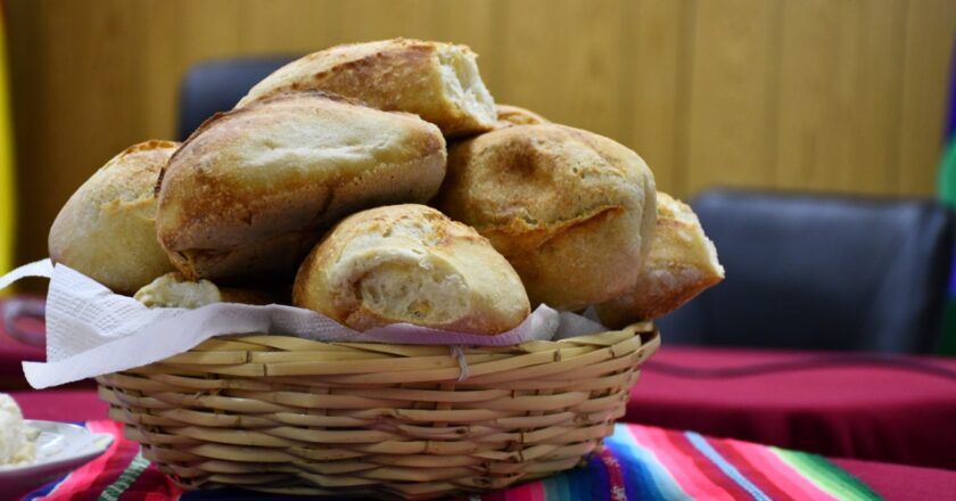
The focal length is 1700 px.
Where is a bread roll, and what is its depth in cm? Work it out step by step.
Location: (288, 181)
Edge pixels: (158, 227), (436, 129)
Size in pixels = √((436 − 158)² + (227 − 129)²) = 295 px
Physical size ≈ 12.9 cm
Depth = focal length × physical size / size in pixels = 1700 × 12.9 / 295 = 74.3 cm
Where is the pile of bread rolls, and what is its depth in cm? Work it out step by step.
Location: (386, 203)
Edge pixels: (76, 194), (695, 221)
Size in pixels = √((695 − 76)² + (221 − 194)²) = 620 px
Physical size ≈ 28.4 cm
Depth = focal length × physical size / size in pixels = 1700 × 28.4 / 620 = 77.9 cm
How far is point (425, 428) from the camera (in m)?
0.744
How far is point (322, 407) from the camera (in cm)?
73.4
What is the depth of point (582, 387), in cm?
78.3
